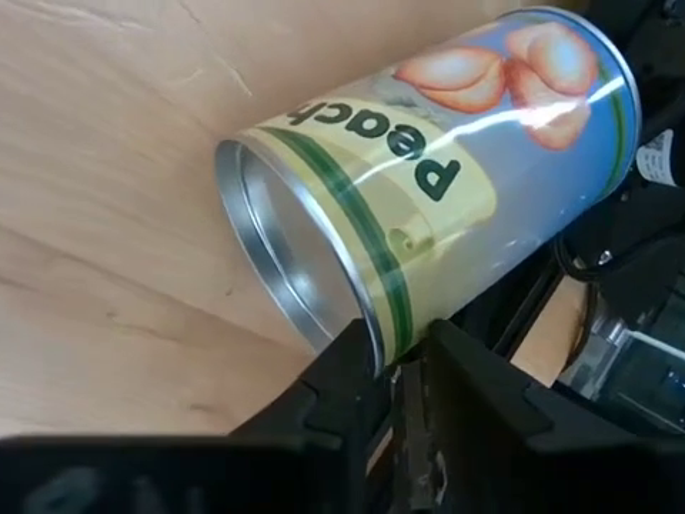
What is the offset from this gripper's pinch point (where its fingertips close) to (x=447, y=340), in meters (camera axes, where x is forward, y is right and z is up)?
(-0.022, 0.005, 0.003)

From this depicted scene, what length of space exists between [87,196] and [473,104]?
0.092 meters

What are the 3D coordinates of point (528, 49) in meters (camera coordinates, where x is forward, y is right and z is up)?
(0.108, 0.045, 0.050)

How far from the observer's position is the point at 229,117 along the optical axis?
124mm

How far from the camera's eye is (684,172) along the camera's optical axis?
15.6 centimetres

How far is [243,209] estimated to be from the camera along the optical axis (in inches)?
4.91

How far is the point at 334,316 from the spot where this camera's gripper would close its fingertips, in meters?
0.029

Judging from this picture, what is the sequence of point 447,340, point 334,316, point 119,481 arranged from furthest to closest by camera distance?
point 334,316
point 447,340
point 119,481

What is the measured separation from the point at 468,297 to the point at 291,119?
0.181 ft

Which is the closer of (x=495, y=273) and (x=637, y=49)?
(x=495, y=273)

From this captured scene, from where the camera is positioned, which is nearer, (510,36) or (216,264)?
(510,36)

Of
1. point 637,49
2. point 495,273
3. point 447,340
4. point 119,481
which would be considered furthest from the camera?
point 637,49

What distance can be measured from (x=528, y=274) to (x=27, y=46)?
0.617 feet

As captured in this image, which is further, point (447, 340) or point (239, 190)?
point (239, 190)

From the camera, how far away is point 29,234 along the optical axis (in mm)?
107

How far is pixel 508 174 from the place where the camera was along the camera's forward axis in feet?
0.325

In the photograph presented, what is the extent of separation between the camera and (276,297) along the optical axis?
0.436 ft

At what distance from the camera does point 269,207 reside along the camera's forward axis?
0.413ft

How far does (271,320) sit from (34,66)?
9.1 cm

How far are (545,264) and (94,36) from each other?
0.609ft

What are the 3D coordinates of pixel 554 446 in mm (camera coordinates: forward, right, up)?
(51, 24, -21)

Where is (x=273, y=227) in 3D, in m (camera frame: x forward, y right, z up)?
(0.129, -0.019, 0.008)

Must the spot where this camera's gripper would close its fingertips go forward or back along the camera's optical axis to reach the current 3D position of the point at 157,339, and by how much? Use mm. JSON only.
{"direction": "forward", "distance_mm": 23}

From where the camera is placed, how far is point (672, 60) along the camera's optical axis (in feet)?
0.478

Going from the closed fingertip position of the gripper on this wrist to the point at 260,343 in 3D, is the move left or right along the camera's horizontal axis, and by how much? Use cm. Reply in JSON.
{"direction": "left", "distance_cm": 4.1}

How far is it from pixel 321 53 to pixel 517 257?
79 millimetres

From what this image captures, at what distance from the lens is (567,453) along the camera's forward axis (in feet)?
0.150
